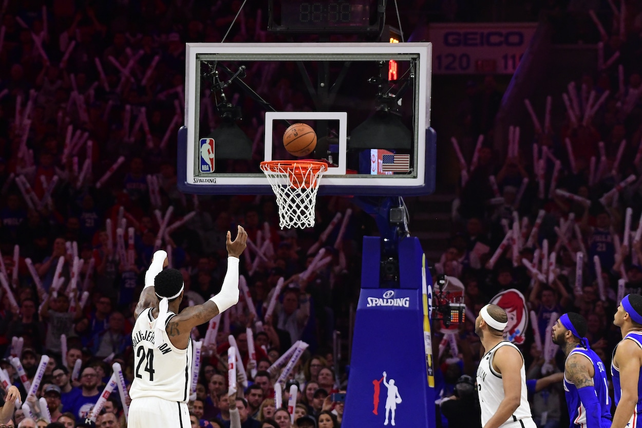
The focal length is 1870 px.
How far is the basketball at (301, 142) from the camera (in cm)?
1607.8
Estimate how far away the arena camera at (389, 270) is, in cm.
1740.6
